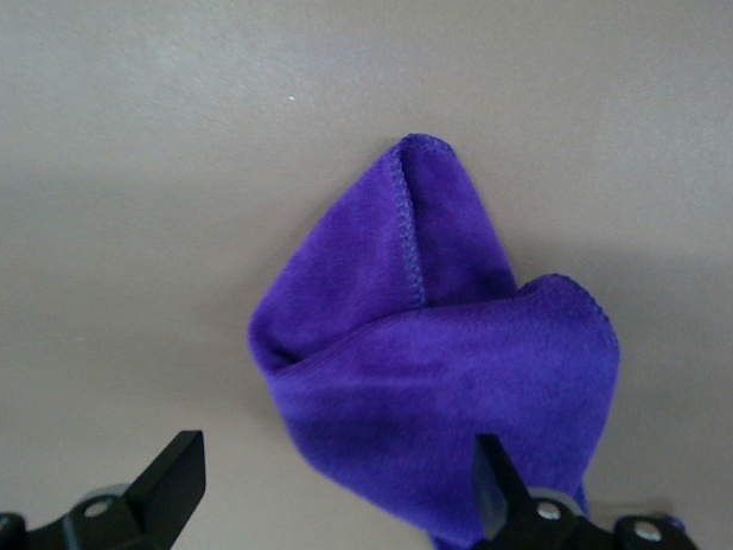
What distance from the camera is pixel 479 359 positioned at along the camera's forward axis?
0.572 ft

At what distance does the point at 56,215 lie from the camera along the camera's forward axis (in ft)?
0.710

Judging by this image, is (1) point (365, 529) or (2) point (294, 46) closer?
(2) point (294, 46)

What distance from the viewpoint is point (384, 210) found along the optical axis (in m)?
0.181

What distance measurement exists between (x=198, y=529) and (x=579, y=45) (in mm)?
301

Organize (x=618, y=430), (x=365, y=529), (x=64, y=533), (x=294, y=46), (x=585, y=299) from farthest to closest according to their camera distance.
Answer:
1. (x=365, y=529)
2. (x=618, y=430)
3. (x=294, y=46)
4. (x=585, y=299)
5. (x=64, y=533)

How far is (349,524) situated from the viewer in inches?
9.56

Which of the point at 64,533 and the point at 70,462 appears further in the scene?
the point at 70,462

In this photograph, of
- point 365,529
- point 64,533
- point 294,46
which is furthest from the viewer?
point 365,529

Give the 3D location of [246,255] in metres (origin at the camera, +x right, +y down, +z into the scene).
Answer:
(-0.056, -0.009, 0.213)

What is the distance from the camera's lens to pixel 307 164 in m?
0.202

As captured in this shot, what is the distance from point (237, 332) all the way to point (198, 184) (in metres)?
0.072

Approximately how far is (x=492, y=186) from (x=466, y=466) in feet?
0.386

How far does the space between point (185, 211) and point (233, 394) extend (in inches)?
3.63

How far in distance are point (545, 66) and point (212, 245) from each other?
163mm

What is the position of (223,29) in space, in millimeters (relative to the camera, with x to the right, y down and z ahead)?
(-60, -103, 191)

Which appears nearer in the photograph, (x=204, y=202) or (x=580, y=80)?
(x=580, y=80)

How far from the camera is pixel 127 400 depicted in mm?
237

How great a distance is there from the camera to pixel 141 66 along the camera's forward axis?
19.7 centimetres

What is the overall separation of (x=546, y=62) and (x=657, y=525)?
0.542 ft

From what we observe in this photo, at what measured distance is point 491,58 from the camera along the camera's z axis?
0.185 m

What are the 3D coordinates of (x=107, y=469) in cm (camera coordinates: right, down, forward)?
(-14.0, 10.6, 24.8)

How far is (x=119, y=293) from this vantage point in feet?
0.732
